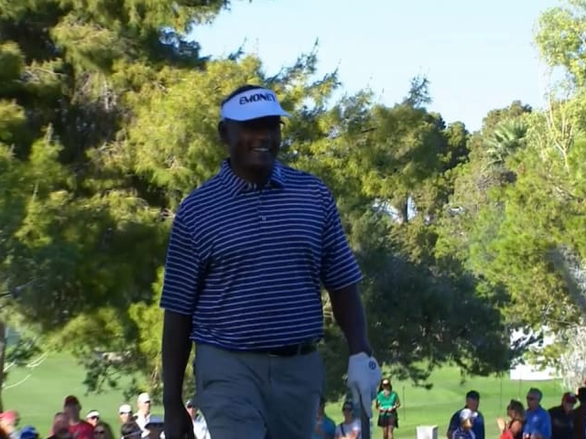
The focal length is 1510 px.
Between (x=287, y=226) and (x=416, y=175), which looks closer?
(x=287, y=226)

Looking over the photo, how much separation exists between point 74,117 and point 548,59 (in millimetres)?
28406

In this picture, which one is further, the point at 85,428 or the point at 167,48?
the point at 167,48

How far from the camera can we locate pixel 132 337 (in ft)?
78.9

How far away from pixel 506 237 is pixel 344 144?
24.7m

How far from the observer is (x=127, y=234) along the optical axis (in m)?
23.6

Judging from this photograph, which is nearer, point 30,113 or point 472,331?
point 30,113

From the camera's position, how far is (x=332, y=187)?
24102mm

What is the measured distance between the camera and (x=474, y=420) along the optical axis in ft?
69.1

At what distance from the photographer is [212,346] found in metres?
5.38

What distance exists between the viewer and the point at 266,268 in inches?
210

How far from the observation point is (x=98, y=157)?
24390 millimetres

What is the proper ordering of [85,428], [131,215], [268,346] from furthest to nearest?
[131,215]
[85,428]
[268,346]

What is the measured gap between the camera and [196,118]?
22.3 m

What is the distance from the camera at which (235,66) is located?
22832mm

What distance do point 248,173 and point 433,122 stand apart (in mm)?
23838

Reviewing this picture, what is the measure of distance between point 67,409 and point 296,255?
10681 mm

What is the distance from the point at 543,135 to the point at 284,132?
30.4 metres

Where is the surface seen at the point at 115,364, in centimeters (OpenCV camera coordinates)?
(-297, 243, 2545)

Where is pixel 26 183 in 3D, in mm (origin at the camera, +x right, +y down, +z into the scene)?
(-3763, -510, 21417)

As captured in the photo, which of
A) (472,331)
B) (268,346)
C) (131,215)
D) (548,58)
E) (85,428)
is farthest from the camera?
(548,58)

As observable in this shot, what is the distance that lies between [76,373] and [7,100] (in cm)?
2831

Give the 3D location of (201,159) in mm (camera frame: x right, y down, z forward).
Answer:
(-1341, -883, 22310)
